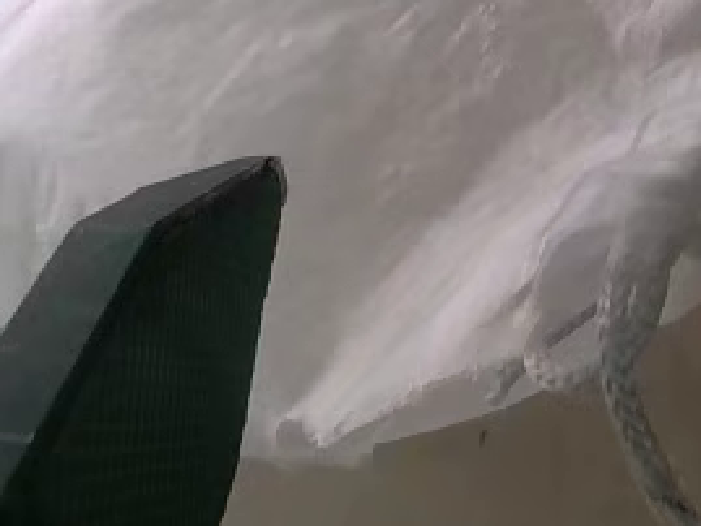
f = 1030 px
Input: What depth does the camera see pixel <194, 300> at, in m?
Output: Somewhere near 0.081 metres.
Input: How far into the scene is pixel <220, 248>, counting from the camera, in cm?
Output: About 8.6 centimetres from the camera.
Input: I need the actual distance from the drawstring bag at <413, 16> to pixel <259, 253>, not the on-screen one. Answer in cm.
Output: My estimate is 7.2 centimetres.
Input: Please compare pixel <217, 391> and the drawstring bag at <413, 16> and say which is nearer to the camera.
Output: Pixel <217, 391> is closer.
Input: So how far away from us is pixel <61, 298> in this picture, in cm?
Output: I'd estimate 7.5 centimetres.
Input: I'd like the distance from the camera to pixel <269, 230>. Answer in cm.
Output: The depth is 9.7 centimetres.
